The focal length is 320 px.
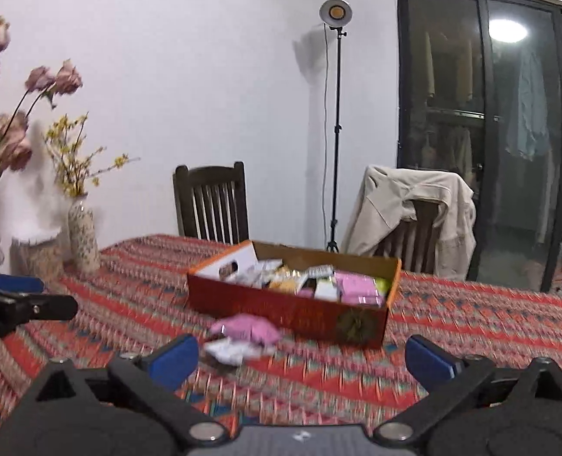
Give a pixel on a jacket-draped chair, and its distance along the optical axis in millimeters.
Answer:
(410, 217), 1273 millimeters

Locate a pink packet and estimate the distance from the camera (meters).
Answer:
(246, 328), 0.413 meters

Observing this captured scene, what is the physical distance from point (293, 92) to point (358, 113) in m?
0.42

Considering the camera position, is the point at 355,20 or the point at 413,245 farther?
the point at 355,20

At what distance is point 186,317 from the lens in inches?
19.56

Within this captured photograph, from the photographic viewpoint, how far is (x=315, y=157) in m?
2.09

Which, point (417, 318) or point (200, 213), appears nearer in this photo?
point (417, 318)

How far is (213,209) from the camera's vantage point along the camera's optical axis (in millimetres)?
1265

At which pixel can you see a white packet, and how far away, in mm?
[233, 349], 388 mm

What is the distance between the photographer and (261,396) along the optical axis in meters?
0.32

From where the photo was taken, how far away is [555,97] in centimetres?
142.3

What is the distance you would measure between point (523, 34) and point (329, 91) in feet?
4.75

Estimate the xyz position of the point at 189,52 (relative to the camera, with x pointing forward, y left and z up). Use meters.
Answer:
(1.056, 0.353, 0.670)

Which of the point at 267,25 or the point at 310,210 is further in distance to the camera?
the point at 310,210

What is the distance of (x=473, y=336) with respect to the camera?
0.42 meters

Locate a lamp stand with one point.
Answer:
[336, 122]

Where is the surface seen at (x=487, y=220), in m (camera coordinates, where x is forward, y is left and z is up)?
(1.798, -1.344, 0.081)

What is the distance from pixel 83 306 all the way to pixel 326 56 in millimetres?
1998

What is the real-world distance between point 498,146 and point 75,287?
2.29 metres

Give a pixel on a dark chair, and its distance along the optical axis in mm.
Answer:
(211, 204), 1250 mm

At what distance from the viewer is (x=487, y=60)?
153.1 centimetres

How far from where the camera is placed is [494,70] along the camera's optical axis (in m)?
1.58
